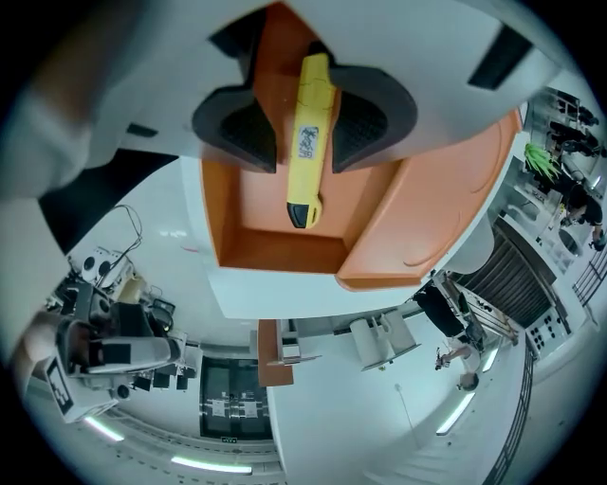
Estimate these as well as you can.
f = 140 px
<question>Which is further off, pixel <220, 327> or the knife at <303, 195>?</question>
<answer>Pixel <220, 327> is further.</answer>
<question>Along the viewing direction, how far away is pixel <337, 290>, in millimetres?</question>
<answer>Depth: 302 mm.</answer>
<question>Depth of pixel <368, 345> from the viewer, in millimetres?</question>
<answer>Pixel <368, 345> sits about 1774 mm away.</answer>
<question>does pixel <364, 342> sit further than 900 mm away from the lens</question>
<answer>Yes.</answer>
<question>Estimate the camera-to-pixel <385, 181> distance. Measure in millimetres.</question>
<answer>Estimated at 107 mm.</answer>
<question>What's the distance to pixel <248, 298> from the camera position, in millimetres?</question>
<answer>Maybe 272 mm.</answer>
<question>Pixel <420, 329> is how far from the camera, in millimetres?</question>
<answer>I'd estimate 2494 mm.</answer>
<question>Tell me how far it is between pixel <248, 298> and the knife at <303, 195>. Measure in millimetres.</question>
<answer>About 245 mm.</answer>
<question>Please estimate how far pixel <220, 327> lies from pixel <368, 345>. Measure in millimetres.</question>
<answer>The distance is about 2676 mm.</answer>
